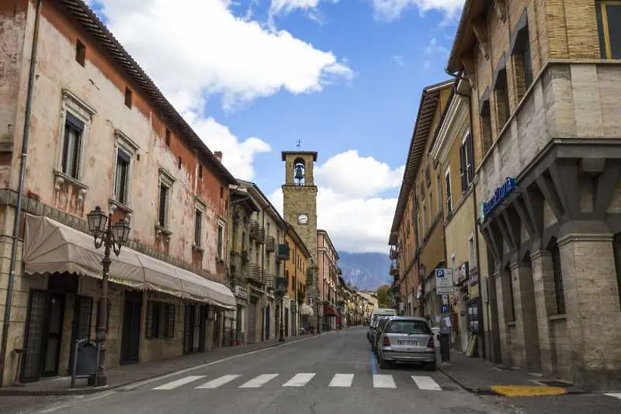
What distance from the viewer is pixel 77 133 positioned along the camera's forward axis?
16141 millimetres

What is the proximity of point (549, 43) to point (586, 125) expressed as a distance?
1915mm

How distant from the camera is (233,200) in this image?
34.1 meters

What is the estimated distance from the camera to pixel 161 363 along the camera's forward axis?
1994 centimetres

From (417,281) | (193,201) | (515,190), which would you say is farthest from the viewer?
(417,281)

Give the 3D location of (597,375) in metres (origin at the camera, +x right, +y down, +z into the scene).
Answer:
(5.41, 3.18, 10.91)

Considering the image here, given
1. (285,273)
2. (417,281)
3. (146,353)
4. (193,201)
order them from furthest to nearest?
(285,273), (417,281), (193,201), (146,353)

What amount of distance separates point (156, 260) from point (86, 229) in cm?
436

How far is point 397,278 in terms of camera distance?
72438 millimetres

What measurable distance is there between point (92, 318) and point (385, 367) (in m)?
8.77

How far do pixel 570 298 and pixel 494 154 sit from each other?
6.52 m

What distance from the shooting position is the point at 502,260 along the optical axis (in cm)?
1712

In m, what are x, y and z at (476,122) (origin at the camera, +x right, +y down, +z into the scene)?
(5.63, -2.89, 19.69)

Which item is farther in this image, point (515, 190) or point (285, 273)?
point (285, 273)

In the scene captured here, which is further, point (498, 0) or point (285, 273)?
point (285, 273)

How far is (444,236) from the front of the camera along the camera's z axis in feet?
94.6

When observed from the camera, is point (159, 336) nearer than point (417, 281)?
Yes

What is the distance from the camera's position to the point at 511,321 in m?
16.8

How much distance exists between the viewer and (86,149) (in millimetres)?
16312

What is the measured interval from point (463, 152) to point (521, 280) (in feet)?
29.2

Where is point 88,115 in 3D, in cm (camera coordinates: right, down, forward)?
(-632, -260, 1652)

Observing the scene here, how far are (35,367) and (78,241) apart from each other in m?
3.15

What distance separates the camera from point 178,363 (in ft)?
64.1
